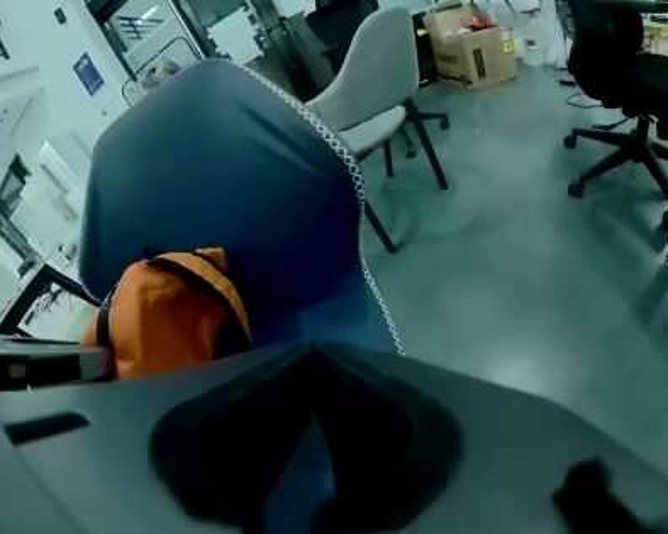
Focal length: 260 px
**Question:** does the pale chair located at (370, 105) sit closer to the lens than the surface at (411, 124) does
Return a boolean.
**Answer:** true

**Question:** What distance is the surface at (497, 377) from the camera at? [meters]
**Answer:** 0.620m

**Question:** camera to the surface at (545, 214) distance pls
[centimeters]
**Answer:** 81.7cm

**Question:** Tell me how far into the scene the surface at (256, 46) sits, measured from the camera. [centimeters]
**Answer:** 203.3cm

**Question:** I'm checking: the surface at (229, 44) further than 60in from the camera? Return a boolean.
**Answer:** true

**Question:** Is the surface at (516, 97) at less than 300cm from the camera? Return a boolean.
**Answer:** true

